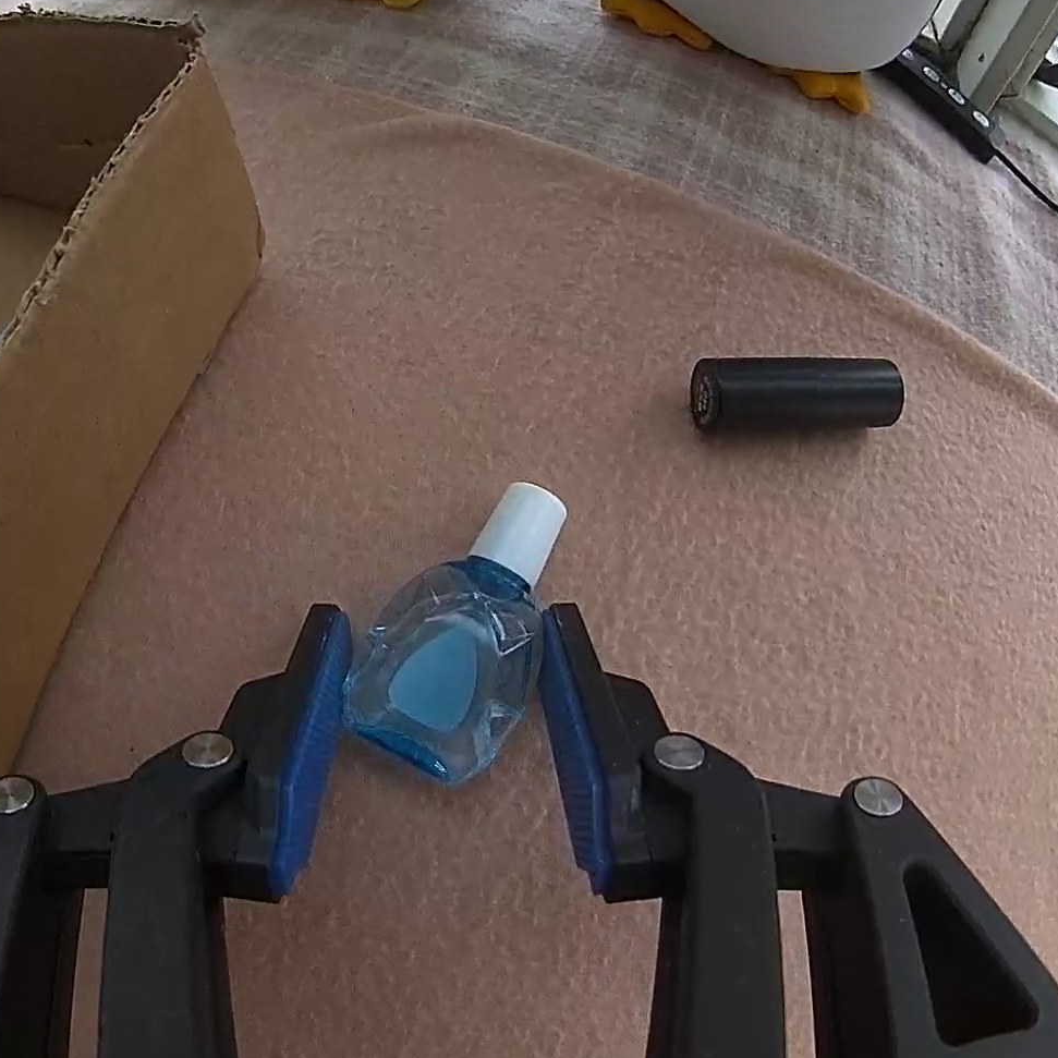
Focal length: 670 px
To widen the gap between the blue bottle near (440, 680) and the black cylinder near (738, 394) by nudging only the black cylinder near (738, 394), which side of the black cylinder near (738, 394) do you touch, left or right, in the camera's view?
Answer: Left
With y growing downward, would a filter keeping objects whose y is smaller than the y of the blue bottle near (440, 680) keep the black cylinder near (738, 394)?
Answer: Yes
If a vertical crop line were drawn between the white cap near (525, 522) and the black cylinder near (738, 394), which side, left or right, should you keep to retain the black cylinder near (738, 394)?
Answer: Right
